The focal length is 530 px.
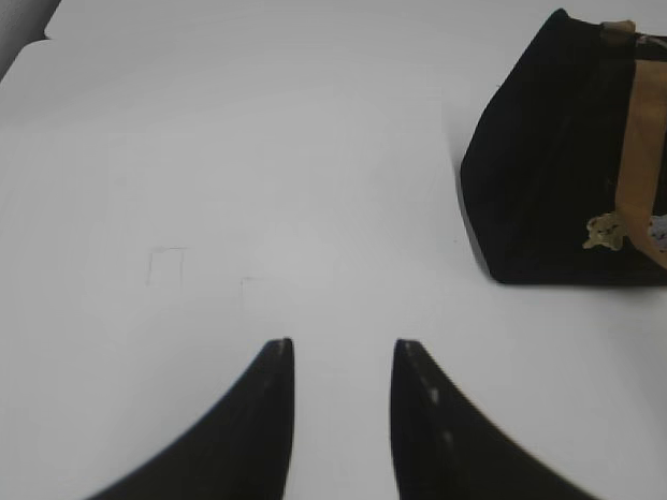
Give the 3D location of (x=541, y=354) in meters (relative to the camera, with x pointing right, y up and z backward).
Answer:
(0.123, -0.062, -0.315)

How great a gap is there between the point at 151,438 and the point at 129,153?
0.228 metres

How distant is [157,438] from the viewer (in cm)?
27.7

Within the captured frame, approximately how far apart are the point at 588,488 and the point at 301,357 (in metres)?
0.162

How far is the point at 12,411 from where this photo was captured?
0.928ft

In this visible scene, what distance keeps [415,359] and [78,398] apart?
9.70 inches

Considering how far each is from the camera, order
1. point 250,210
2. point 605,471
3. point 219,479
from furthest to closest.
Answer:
point 250,210 > point 605,471 > point 219,479

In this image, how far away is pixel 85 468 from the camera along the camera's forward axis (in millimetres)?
266

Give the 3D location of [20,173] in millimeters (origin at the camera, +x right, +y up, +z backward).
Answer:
(-231, 57, -393)

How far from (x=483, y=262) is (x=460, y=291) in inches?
1.21

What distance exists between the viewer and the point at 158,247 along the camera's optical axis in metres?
0.356

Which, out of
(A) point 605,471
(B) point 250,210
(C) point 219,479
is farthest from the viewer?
(B) point 250,210

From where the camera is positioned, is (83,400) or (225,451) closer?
(225,451)

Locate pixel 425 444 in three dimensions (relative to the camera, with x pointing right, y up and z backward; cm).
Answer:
(1.5, -3.2, -8.7)

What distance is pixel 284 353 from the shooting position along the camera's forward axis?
0.352 feet

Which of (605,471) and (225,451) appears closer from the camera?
(225,451)

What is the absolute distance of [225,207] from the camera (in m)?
0.381

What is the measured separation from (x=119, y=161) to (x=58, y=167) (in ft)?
0.143

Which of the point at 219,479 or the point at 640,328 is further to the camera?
the point at 640,328

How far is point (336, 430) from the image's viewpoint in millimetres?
282

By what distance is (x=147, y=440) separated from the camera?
0.277 metres

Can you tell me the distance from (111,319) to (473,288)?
0.743ft

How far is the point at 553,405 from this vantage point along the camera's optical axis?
0.967 feet
